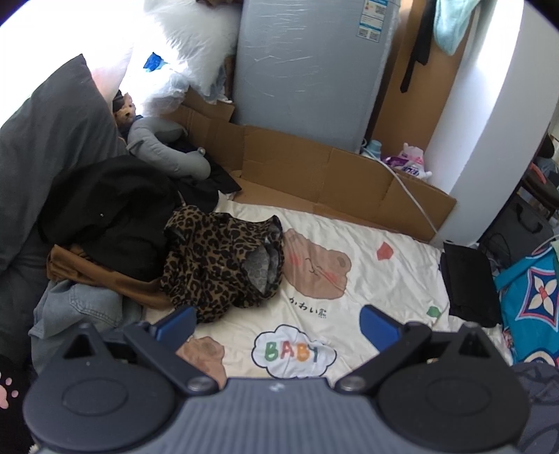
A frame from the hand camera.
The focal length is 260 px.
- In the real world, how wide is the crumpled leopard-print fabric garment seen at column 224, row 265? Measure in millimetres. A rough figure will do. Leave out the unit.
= 265
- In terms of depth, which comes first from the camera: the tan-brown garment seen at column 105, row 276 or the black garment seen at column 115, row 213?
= tan-brown garment
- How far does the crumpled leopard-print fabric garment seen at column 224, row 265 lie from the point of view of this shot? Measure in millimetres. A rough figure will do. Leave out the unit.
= 534
